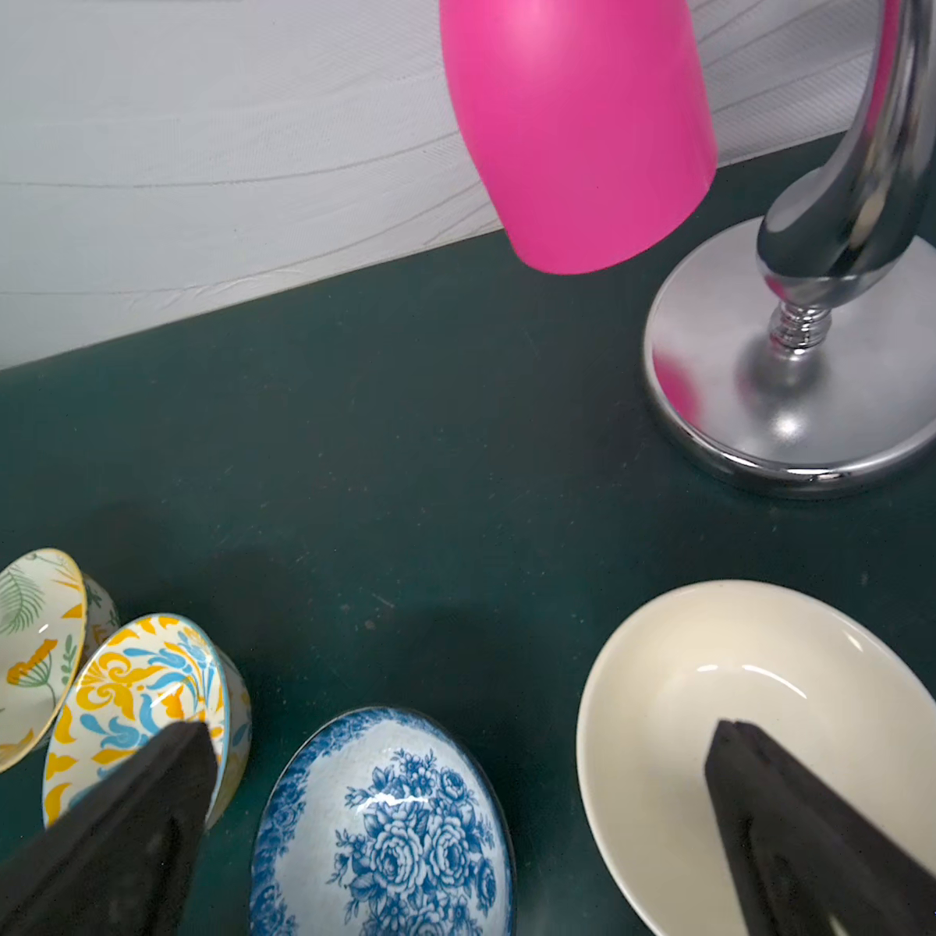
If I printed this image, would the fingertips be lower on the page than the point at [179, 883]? Nope.
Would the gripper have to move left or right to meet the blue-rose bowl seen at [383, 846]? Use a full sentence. Relative to the end effector, the blue-rose bowl seen at [383, 846] falls on the left.
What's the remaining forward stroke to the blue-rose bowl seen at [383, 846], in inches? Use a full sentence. Looking down the gripper's axis, the fingertips are behind the blue-rose bowl seen at [383, 846] by 3.0 in.
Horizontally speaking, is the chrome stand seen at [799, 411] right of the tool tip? Yep
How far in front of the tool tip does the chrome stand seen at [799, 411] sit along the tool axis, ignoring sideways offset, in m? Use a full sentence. Counting only the direction the gripper points, the chrome stand seen at [799, 411] is ahead of the jaw tips by 0.177 m.
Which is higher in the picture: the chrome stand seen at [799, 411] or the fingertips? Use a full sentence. The chrome stand seen at [799, 411] is higher in the picture.
